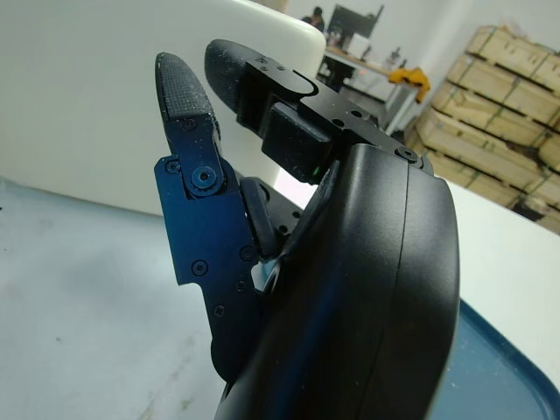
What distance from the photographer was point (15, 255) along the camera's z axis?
175mm

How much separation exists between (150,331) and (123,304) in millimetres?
26

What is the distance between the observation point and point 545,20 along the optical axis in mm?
2285

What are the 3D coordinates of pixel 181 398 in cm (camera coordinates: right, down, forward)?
(-5.0, 10.9, 14.8)

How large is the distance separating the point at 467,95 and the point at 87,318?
10.865ft

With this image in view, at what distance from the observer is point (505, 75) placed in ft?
7.882

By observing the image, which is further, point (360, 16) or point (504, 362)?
point (360, 16)

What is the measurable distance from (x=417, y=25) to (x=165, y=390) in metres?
3.660

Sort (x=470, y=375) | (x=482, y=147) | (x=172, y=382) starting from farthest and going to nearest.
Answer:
(x=482, y=147) > (x=470, y=375) > (x=172, y=382)

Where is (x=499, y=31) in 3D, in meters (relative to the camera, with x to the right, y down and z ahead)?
(2.078, -1.576, 2.306)

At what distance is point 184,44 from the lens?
155 millimetres

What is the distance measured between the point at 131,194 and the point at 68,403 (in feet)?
0.460

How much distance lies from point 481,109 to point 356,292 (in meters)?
3.349

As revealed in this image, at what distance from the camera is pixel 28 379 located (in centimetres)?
13.2

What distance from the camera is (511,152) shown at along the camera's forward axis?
2.415 m

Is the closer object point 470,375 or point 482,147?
point 470,375

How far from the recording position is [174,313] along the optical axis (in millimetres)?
181

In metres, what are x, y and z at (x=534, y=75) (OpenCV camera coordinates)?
(2.444, -1.202, 2.342)

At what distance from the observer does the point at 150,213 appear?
22.9 cm

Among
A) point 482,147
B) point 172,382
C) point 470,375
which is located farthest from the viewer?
point 482,147

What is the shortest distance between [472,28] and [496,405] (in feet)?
11.682

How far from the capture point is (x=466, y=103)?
8.354ft

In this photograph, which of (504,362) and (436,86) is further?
(436,86)
